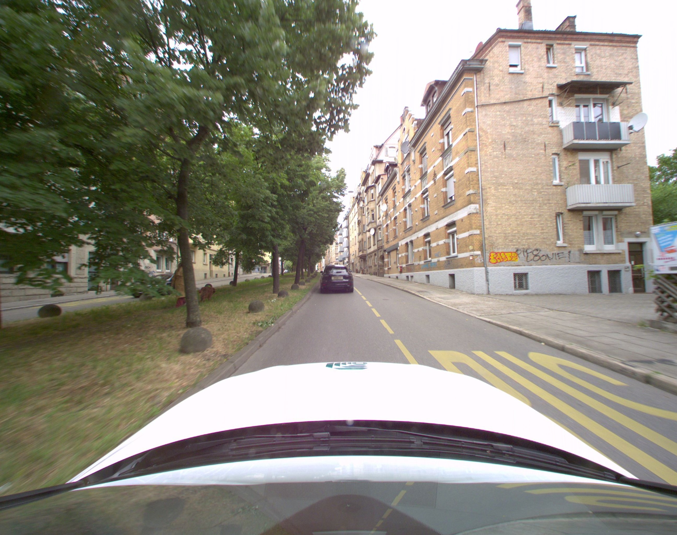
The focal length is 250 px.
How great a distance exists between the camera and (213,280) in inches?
1440

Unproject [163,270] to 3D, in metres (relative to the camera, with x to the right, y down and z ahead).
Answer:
(-19.36, 0.46, 27.28)

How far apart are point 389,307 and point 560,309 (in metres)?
5.31

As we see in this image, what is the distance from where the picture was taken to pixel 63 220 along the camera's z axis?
3798 millimetres

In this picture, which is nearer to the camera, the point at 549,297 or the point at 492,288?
the point at 549,297

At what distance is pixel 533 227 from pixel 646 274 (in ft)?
27.5

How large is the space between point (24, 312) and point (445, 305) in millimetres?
18492

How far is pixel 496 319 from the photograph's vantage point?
23.6ft

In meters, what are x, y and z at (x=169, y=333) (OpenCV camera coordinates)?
(-3.75, 1.45, 5.48)

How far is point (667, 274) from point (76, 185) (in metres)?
11.2

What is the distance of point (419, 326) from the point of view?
6.49 meters

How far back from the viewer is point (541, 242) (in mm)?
13199

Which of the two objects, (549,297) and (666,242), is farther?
(549,297)

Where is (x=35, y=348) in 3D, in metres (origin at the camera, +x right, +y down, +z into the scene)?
(-5.48, 1.46, 4.51)

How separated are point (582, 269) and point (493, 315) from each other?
31.7 ft

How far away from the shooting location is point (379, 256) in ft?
118

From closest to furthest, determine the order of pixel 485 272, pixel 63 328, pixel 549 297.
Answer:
pixel 63 328 → pixel 549 297 → pixel 485 272

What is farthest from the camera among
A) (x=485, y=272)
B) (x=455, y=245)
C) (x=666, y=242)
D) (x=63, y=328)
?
(x=455, y=245)

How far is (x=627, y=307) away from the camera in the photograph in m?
7.97

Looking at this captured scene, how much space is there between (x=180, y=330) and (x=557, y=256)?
16741mm

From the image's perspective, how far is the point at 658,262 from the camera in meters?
5.39

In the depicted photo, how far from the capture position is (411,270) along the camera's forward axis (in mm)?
22591

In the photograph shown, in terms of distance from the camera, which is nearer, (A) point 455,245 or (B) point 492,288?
(B) point 492,288
